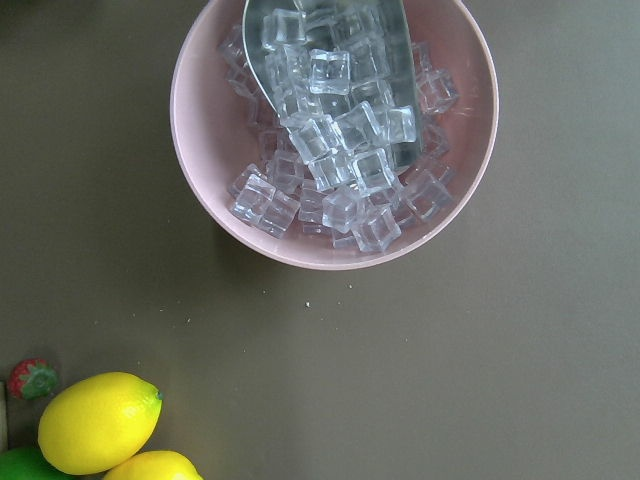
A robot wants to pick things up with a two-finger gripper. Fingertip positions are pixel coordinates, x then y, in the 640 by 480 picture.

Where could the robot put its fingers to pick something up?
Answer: [[28, 344], [54, 405]]

